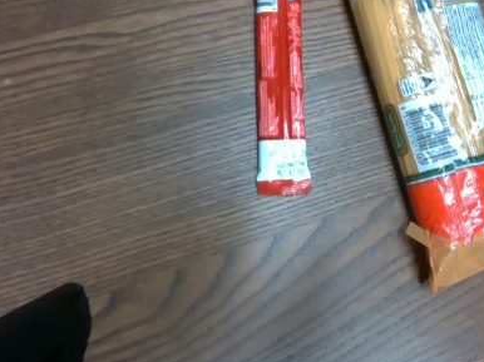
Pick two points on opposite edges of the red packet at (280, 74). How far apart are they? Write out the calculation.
Physical size ≈ 2.8 cm
Opposite edges: (258, 75), (303, 74)
Apparent size = √((303 − 258)² + (75 − 74)²) = 45 px
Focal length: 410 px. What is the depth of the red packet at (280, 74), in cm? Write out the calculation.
Distance from the camera = focal length × physical size ÷ apparent size = 410 × 2.8 ÷ 45 = 25.5 cm
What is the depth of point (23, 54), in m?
0.241
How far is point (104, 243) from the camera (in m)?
0.236
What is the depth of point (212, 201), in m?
0.248
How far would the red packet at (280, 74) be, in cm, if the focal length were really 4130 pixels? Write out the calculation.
Distance from the camera = focal length × physical size ÷ apparent size = 4130 × 2.8 ÷ 45 = 257.0 cm
